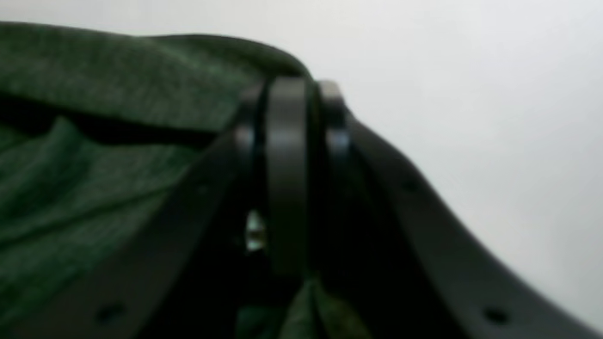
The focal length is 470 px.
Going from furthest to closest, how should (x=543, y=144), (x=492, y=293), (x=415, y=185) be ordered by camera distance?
(x=543, y=144) → (x=415, y=185) → (x=492, y=293)

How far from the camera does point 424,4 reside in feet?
0.42

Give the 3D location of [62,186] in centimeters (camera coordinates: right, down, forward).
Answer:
(-6.8, 0.5, 13.4)

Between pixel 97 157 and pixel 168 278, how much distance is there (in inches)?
3.32

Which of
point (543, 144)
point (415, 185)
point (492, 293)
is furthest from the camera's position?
point (543, 144)

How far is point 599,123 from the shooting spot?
0.395ft

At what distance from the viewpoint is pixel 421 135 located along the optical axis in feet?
0.42

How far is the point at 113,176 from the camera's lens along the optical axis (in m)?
0.13

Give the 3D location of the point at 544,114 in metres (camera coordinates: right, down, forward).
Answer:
(0.064, -0.014, 0.123)

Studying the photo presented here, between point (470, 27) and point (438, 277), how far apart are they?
88 mm

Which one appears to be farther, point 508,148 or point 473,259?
point 508,148

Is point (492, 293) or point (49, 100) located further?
point (49, 100)

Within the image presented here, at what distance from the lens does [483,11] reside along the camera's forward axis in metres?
0.13

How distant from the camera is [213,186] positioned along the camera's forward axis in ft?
0.28

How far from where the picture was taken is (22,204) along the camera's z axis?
13.3 cm

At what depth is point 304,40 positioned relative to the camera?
13.3cm

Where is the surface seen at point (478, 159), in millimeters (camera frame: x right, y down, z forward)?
(47, -3, 124)

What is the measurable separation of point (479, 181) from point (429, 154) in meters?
0.01

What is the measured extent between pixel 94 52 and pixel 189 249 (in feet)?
0.29

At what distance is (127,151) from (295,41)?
0.06 metres

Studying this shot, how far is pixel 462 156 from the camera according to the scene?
125mm

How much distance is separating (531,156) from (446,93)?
1.07 inches

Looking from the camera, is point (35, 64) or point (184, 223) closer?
point (184, 223)
